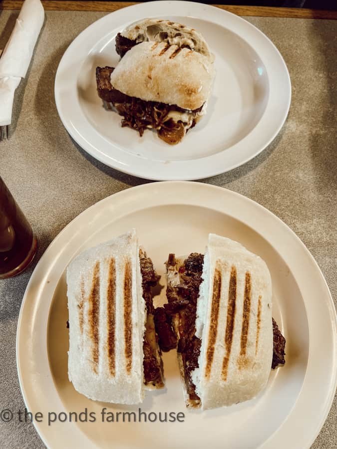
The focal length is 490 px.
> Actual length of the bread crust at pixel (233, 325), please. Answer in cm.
12.5 cm.
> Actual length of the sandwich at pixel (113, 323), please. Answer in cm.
12.5 cm.
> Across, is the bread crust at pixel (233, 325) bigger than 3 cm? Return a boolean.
True
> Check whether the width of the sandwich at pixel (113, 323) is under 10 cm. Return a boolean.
True
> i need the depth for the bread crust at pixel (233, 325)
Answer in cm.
37.6 cm.
